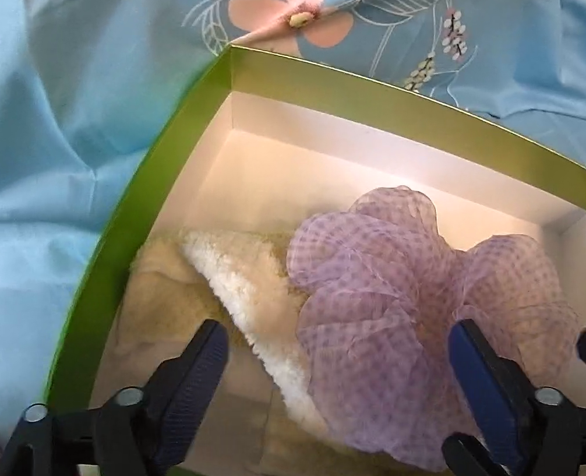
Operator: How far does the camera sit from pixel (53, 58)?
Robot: 5.0 in
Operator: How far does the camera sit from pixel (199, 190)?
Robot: 8.2 in
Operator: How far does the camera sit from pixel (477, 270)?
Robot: 5.2 in
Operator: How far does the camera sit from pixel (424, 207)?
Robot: 5.9 in
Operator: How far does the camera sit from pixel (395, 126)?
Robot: 7.7 in
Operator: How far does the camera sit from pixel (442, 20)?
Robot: 7.8 in
